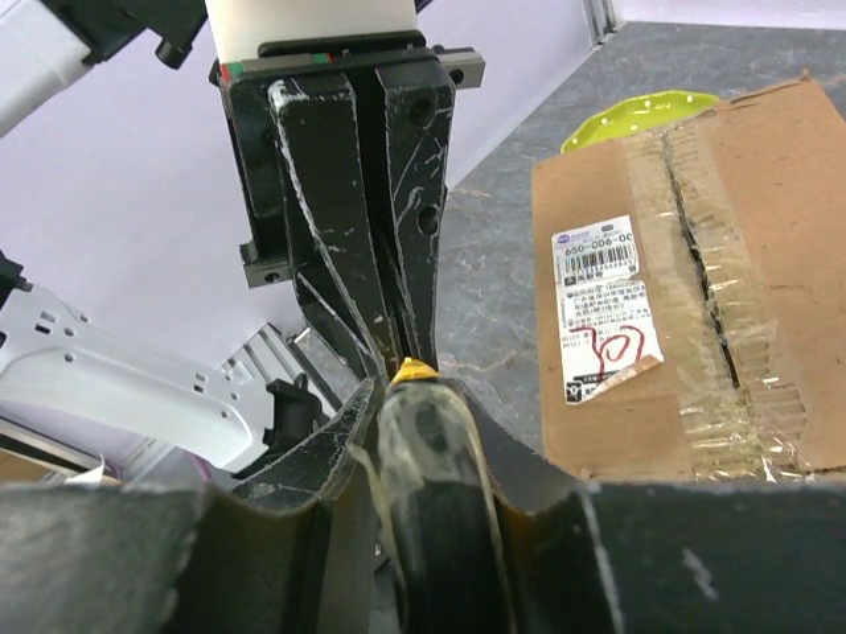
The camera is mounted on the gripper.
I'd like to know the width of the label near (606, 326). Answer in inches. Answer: About 2.0 inches
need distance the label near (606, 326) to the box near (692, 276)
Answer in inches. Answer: About 2.2 inches
